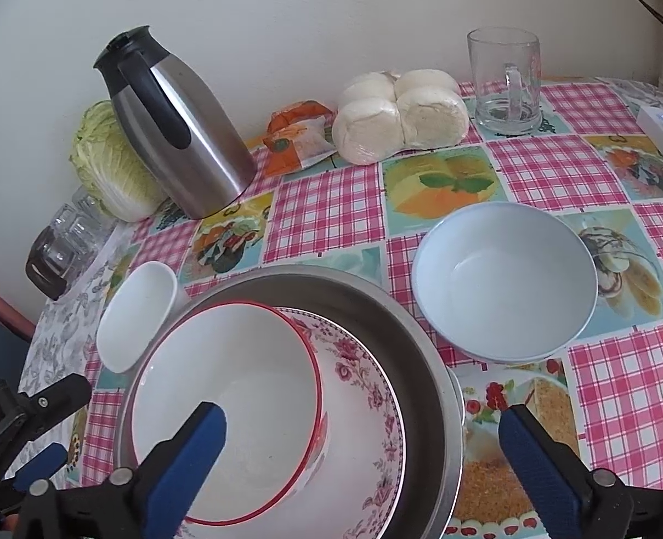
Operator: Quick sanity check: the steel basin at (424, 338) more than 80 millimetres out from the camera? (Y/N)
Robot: Y.
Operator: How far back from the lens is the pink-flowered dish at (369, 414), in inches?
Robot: 7.0 inches.
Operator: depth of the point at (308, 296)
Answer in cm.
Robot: 22.1 centimetres.
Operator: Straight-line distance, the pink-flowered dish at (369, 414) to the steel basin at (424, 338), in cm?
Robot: 5.4 centimetres.
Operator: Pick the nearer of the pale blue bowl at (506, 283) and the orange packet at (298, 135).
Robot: The pale blue bowl.
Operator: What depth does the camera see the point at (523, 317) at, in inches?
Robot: 7.3 inches.
